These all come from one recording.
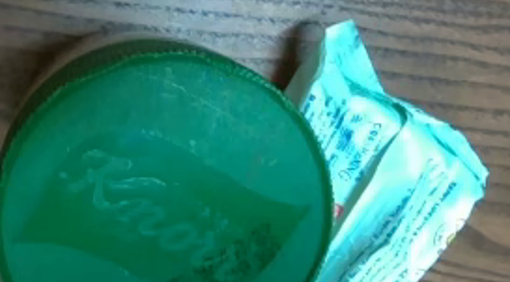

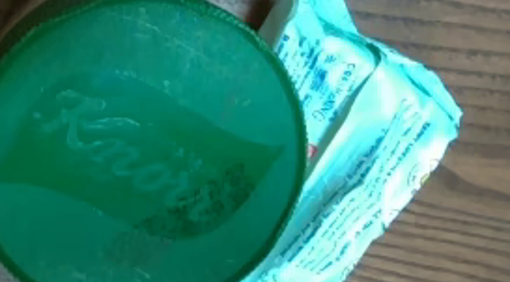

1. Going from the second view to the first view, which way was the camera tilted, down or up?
Up.
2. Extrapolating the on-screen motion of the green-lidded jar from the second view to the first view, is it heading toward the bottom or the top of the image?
The bottom.
